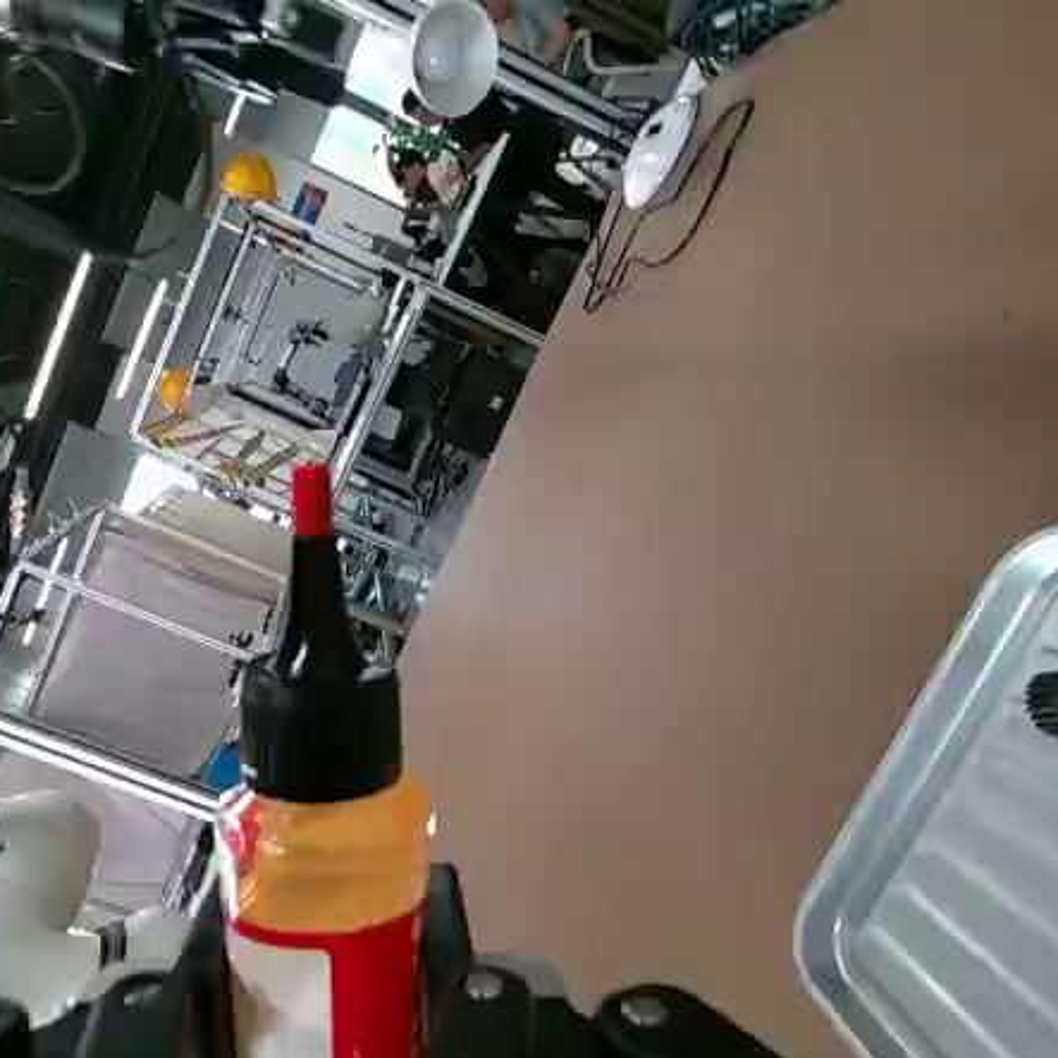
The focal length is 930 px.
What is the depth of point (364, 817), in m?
0.116
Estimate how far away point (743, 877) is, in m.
0.437
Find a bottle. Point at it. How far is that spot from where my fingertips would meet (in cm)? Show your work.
Where the fingertips would meet: pixel (344, 901), depth ≈ 15.6 cm
Bottle: pixel (325, 825), depth ≈ 11.5 cm
Forward = object depth − fingertip depth = 11.5 − 15.6 = -4.1 cm
Right of the fingertips ≈ 0.0 cm
Down from the fingertips ≈ -2.4 cm
Straight-line distance = √(forward² + right² + down²) = √((-4.1)² + 0.0² + (-2.4)²) = 4.8 cm
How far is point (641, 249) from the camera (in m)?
1.049
